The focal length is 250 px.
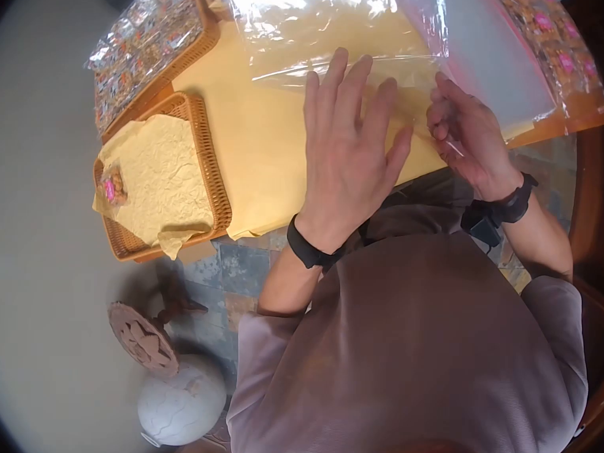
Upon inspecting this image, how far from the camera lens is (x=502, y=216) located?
21.2 centimetres

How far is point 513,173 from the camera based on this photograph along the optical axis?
0.578 ft

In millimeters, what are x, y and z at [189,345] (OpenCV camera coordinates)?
(-862, 899, 1544)

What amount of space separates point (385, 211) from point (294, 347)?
1.158 ft

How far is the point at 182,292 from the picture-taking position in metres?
1.439

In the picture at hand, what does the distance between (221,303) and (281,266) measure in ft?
4.152

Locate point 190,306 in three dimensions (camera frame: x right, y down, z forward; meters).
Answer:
(-0.749, 0.537, 1.450)

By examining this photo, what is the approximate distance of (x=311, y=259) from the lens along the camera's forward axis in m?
0.254

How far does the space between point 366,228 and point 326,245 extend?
0.884 feet

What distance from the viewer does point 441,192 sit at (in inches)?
19.95

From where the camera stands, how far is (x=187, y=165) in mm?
376

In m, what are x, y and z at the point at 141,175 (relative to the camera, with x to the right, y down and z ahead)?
(-0.320, -0.098, 0.401)

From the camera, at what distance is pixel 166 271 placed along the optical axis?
1.407 metres

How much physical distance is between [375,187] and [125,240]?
560 millimetres

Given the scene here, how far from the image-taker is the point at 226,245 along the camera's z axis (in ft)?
4.146

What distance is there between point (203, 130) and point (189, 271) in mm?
1246

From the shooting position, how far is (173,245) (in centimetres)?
36.4
